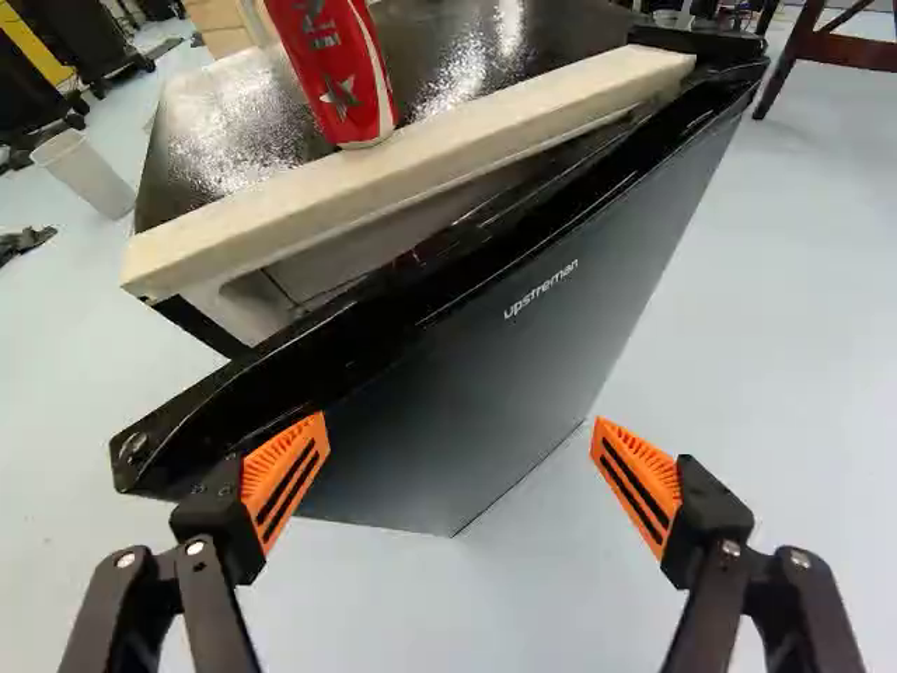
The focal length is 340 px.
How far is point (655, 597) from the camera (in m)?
0.696
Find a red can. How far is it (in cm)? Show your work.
Pixel: (339, 76)
Edge pixels: (298, 81), (376, 46)
Size in pixels = sqrt((376 - 298)^2 + (81 - 46)^2) = 85 px
Real size: about 5.3 cm
Distance = focal length * real size / size in pixels = 340 * 5.3 / 85 = 21.2 cm
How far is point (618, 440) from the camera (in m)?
0.153
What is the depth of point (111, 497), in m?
0.986
